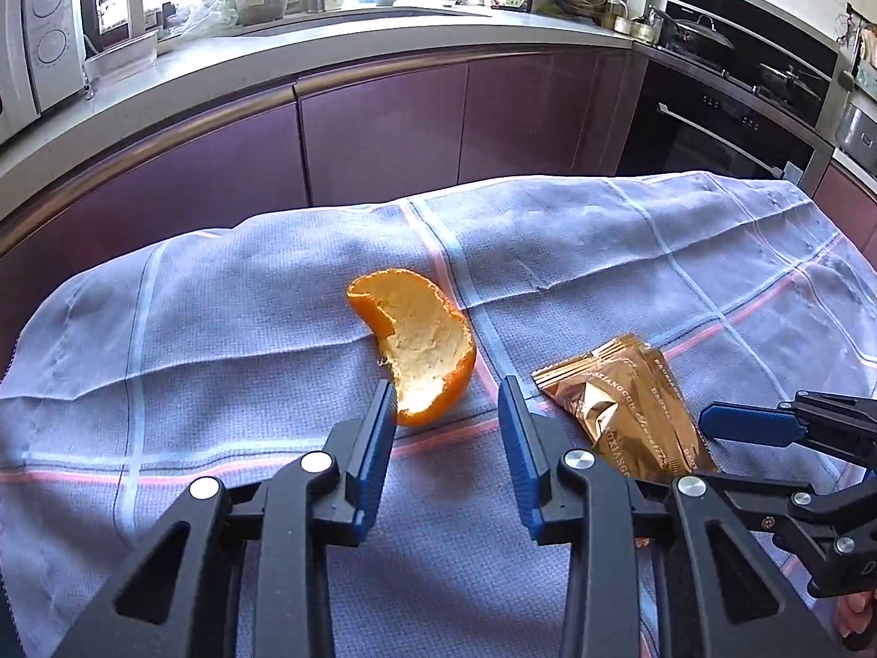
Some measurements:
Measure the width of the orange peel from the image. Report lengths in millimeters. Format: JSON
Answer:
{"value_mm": 39}
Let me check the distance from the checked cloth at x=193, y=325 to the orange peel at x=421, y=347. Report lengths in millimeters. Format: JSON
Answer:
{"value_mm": 108}
